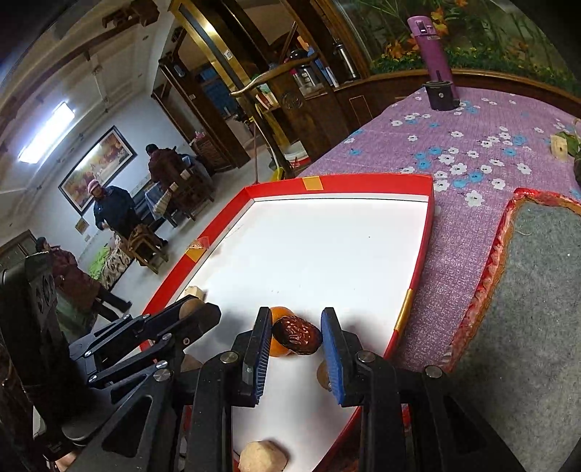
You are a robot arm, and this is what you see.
- How far off is the surface at 464,209 from whoever took this picture? [millimeters]
= 161
- Work out how far the surface at 300,222 is from the camera's viewpoint. [millimeters]
= 241
- For this image, determine the depth of the surface at 189,232. [millimeters]
= 2698
